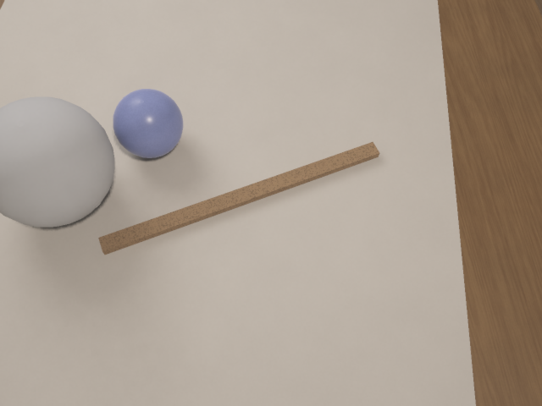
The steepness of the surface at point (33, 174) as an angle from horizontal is 43 deg.
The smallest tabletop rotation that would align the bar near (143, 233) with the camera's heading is 63 deg.
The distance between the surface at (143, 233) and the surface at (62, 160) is 6.2 centimeters.
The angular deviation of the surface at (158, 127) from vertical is 41 deg.
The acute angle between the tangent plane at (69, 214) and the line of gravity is 4 deg.
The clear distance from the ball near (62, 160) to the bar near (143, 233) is 1.4 centimeters.
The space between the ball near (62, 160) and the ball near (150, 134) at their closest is 0.7 centimeters.
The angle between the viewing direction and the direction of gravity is 28 deg.
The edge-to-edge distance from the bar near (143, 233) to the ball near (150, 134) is 3.4 centimeters.
